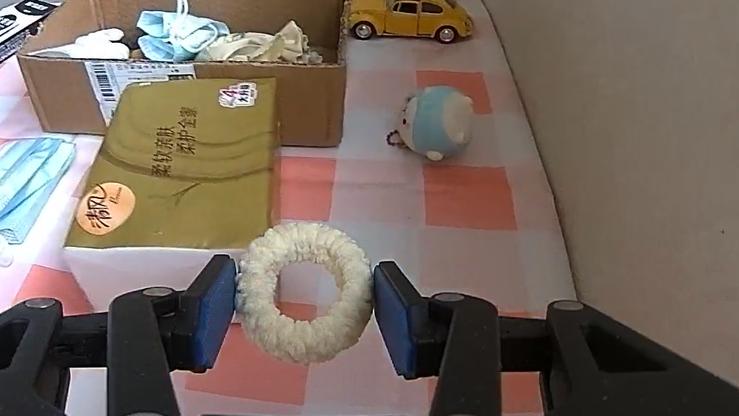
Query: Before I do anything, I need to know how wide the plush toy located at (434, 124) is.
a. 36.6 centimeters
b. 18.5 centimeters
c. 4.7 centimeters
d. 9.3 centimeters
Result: c
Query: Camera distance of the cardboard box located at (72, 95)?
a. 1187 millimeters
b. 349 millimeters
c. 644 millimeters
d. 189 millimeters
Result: b
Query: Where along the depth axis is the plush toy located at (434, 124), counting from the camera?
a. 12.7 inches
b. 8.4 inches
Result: a
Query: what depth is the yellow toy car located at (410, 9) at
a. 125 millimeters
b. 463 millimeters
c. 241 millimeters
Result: b
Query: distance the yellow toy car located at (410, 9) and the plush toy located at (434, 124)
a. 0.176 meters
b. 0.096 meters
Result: a
